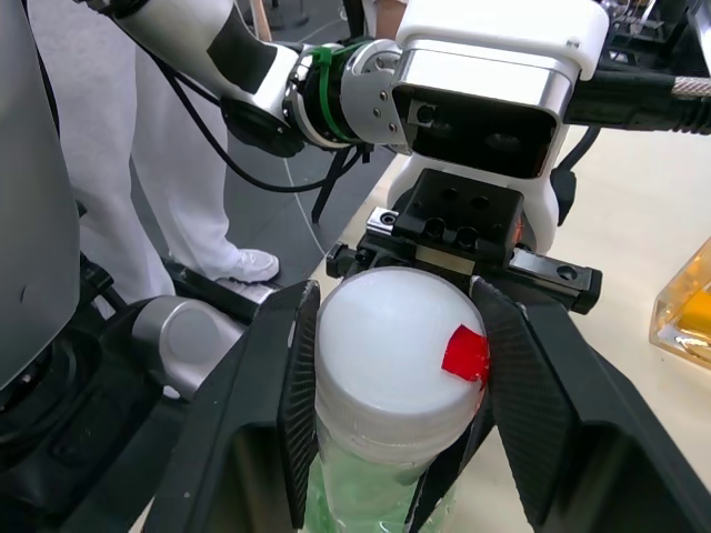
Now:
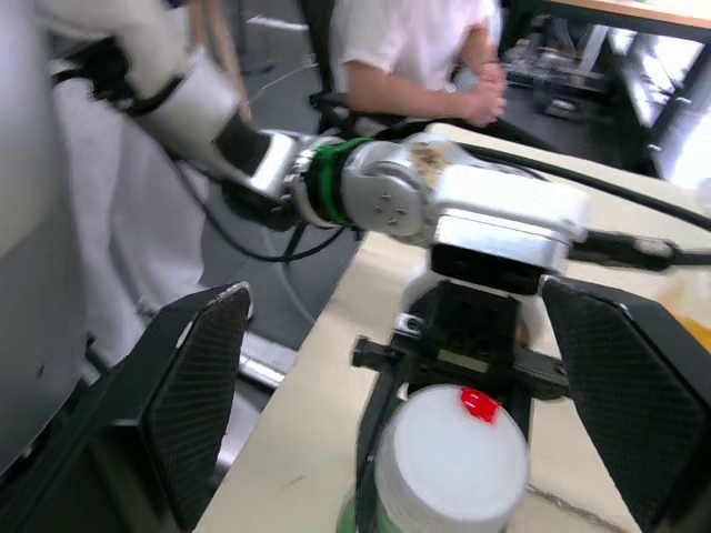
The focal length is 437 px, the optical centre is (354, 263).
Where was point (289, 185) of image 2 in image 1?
[287, 99]
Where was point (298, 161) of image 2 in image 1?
[297, 71]
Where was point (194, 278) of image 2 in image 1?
[221, 232]
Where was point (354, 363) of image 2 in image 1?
[329, 272]
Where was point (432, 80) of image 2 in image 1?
hidden
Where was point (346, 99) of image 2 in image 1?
hidden
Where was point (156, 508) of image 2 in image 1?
on the gripper
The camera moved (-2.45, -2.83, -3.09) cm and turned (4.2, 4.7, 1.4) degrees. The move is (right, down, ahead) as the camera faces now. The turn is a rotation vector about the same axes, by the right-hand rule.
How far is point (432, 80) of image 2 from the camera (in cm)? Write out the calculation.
In image 1: hidden, so can't triangulate
Depth by eye ≈ 104.8 cm
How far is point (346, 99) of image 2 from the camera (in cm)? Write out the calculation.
In image 1: hidden, so can't triangulate
Depth by eye ≈ 95.5 cm
